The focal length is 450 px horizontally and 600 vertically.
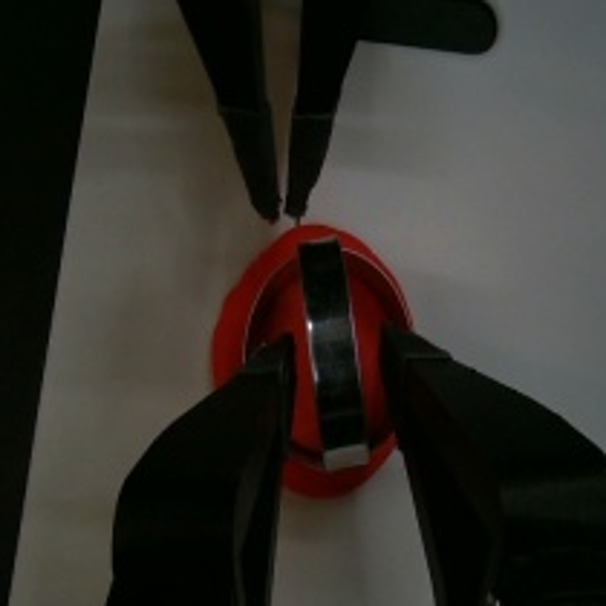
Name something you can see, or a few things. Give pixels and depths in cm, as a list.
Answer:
- cutter (330, 362): 11.8 cm

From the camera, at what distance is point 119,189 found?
20.9 cm

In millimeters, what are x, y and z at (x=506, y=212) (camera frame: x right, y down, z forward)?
(93, -31, 202)

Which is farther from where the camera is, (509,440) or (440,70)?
(440,70)

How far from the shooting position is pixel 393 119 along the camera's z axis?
0.210 metres

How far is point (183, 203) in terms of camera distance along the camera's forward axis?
20.7 cm

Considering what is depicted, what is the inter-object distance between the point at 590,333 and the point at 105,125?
0.759ft

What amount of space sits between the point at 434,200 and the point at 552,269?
0.188 feet

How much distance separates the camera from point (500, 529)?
70 mm

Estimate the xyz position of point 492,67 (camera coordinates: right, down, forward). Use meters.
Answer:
(0.091, -0.085, 0.213)

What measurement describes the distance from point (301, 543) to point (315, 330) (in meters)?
0.095

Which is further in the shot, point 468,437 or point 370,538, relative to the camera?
point 370,538

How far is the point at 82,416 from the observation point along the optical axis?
0.638 ft

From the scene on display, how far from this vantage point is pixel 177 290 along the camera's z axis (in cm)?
20.1

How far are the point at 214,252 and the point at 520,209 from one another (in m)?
0.139

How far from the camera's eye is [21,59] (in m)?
0.219

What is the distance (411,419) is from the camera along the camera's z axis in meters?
0.116

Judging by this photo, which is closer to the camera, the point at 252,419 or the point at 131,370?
the point at 252,419
